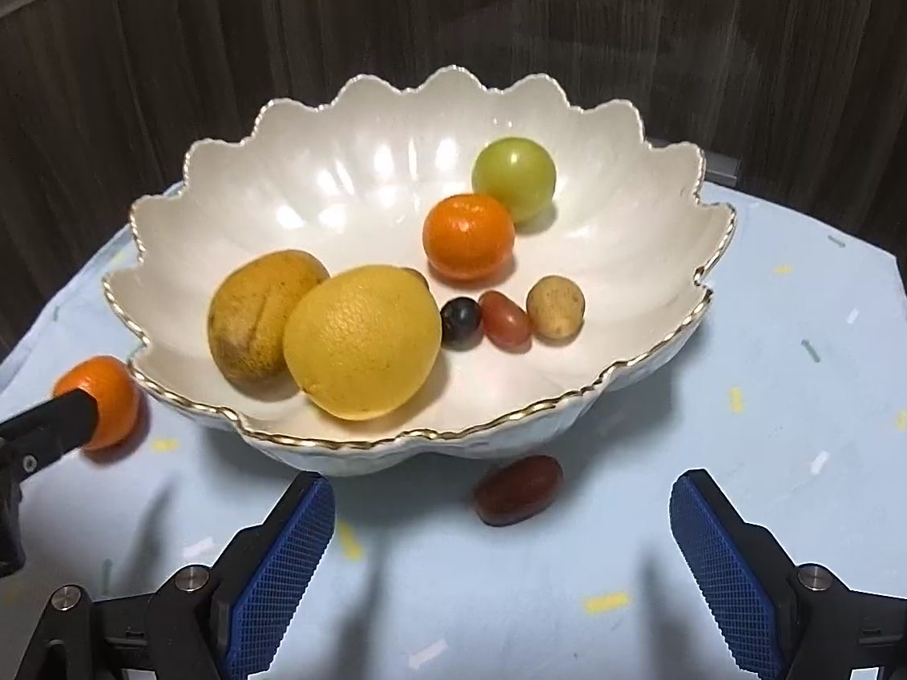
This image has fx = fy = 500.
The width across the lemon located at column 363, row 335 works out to six centimetres.
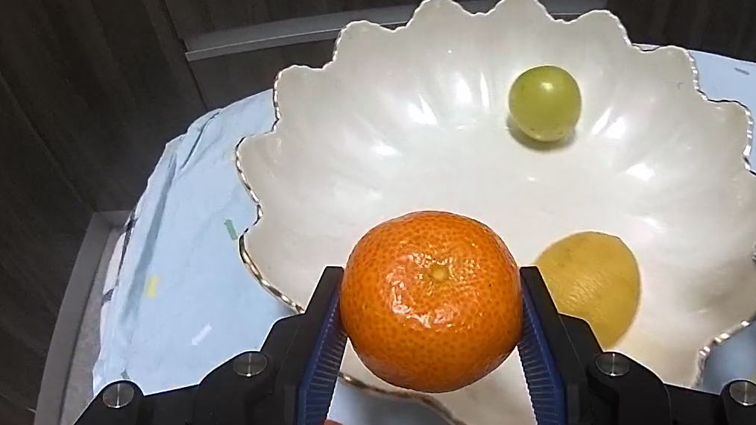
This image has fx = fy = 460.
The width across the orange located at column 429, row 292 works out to four centimetres.
